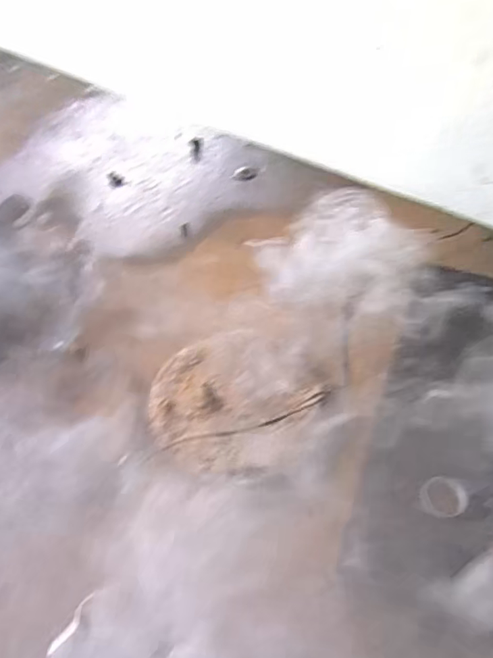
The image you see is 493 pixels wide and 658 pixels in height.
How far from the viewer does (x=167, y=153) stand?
1480 mm

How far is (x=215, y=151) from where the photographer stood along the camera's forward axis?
4.765 ft

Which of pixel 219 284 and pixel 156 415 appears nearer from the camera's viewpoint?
pixel 156 415

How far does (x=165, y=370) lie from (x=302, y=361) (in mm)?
245

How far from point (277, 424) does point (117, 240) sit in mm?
612

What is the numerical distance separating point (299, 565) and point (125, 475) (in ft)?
0.961

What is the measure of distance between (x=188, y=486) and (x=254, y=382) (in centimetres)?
20.7

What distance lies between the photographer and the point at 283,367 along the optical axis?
0.933 metres

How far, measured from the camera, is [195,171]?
1417mm

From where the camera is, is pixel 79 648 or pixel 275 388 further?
pixel 275 388

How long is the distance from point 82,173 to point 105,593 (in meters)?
1.083

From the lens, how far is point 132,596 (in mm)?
751

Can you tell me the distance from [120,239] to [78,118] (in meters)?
0.640

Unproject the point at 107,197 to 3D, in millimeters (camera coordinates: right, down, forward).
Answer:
(-358, -339, 1361)

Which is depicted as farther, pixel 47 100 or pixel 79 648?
pixel 47 100

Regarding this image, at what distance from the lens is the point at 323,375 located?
91.7 cm

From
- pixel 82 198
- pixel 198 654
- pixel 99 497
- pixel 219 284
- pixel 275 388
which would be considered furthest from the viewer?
pixel 82 198

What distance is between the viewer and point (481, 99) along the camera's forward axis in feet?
1.726

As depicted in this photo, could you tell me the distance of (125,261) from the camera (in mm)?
1157

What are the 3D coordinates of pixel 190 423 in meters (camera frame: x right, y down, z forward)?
(-0.090, 0.153, 0.850)

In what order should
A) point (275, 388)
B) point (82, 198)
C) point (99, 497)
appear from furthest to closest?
point (82, 198)
point (275, 388)
point (99, 497)

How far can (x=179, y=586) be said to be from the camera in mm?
753

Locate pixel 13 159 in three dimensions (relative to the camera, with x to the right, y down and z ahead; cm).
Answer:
(-65.7, -47.8, 148.3)
